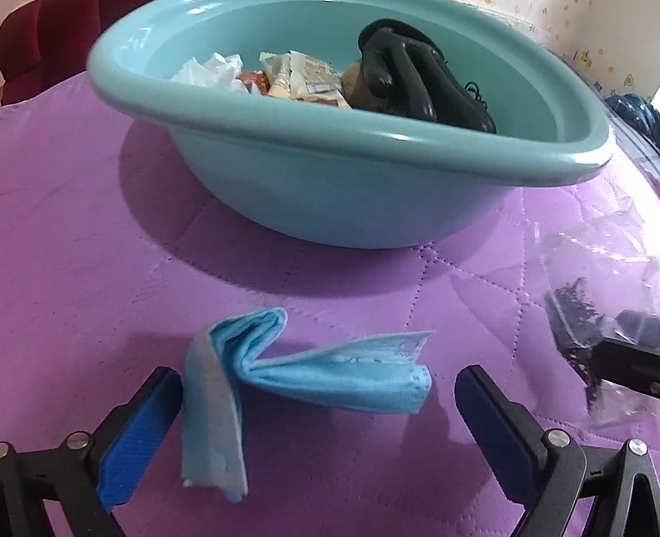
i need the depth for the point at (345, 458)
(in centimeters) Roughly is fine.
That's 11 cm.

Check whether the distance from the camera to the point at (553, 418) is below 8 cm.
no

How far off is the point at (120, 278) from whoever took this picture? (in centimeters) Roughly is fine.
Around 13 cm.

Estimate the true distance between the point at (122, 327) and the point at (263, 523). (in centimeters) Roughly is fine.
It's about 10 cm.

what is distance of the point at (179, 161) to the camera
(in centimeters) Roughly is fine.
Close to 18 cm.

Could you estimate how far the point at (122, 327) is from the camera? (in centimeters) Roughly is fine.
Roughly 12 cm from the viewpoint.

